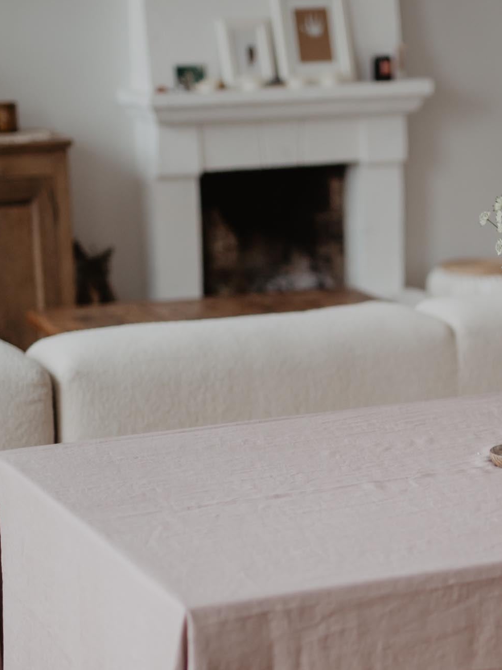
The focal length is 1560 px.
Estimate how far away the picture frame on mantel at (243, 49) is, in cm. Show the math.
Edges: (245, 19), (245, 89)
Actual size ≈ 26.3 cm
Size in pixels = 89 - 19 = 70 px
Depth = focal length × actual size / size in pixels = 1560 × 26.3 / 70 = 586.1 cm
